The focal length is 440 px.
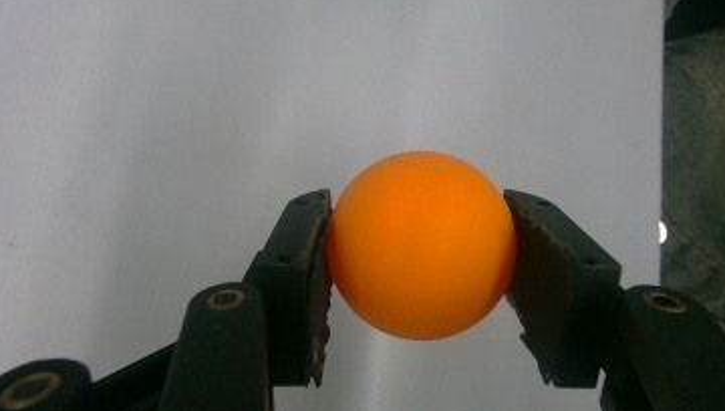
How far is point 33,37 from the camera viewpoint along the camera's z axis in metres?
0.187

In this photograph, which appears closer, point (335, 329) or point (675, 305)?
point (675, 305)

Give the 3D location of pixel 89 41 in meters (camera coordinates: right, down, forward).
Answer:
(-0.116, -0.070, 0.187)

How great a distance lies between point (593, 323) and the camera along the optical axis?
6.5 cm

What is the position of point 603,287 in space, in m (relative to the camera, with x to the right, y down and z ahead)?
(0.035, 0.012, 0.063)

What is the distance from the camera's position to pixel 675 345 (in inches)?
2.11

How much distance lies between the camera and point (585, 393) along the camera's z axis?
171 millimetres

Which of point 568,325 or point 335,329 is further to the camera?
point 335,329

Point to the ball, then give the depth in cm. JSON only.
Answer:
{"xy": [421, 246], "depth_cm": 7.2}

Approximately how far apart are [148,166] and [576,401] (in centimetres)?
19.7

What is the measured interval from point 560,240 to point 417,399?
0.123m

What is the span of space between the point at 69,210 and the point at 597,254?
0.189 m

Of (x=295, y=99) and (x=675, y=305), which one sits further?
(x=295, y=99)

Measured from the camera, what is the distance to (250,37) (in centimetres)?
19.0

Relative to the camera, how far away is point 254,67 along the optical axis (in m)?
0.188

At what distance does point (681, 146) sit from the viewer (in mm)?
246

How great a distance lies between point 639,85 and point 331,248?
7.03 inches

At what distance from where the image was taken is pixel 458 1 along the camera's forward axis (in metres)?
0.193
